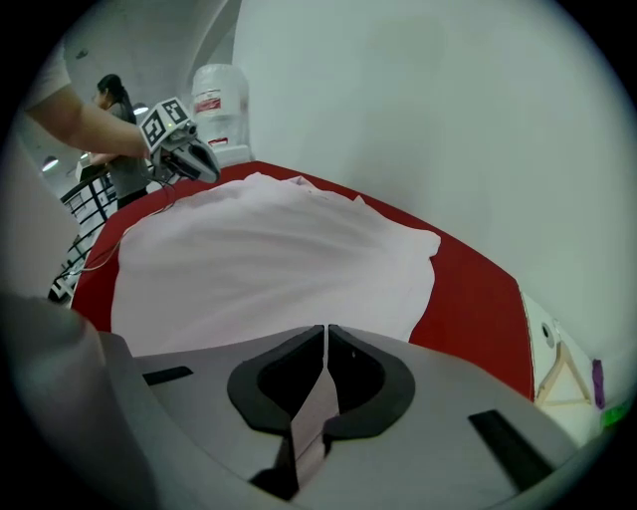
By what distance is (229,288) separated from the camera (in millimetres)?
144

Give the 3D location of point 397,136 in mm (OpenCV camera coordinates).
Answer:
(181, -293, 301)

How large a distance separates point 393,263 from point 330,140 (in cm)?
45.2

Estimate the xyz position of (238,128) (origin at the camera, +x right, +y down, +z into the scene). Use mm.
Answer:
(-467, -672, 606)

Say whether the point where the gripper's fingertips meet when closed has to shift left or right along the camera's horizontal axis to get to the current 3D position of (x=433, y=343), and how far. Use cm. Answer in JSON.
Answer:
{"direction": "right", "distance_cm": 12.7}

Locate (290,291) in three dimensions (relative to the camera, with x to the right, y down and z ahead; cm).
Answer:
(-3.6, 3.8, 15.0)

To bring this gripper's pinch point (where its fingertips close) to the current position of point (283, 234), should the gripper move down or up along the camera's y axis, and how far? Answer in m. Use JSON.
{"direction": "up", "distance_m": 0.083}

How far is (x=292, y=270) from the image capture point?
17.3 centimetres

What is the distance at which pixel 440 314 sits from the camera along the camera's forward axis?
0.159 meters

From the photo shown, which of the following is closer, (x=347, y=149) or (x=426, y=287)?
(x=426, y=287)

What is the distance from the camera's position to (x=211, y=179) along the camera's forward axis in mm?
242

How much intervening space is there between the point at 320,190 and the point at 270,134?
1.579 ft

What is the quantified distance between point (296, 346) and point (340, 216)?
255 millimetres

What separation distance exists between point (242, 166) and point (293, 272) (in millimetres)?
735

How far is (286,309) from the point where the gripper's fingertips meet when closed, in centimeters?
4.4

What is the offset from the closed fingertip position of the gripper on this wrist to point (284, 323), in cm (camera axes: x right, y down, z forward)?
(-3.1, 1.1, 2.2)

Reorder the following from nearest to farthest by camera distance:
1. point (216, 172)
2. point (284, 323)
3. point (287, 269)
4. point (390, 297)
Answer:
1. point (284, 323)
2. point (390, 297)
3. point (287, 269)
4. point (216, 172)

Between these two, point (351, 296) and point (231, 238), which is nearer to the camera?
point (351, 296)

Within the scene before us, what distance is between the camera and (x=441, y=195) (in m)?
0.300

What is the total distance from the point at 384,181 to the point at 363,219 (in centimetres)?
19.1

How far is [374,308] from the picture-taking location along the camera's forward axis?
139 millimetres

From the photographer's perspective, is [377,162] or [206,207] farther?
[377,162]

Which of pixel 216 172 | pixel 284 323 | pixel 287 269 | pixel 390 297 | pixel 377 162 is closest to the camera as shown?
pixel 284 323

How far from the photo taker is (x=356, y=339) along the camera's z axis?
3.29 inches

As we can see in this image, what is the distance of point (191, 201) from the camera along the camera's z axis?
0.955ft

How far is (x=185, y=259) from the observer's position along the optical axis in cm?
16.4

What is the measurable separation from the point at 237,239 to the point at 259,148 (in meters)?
0.743
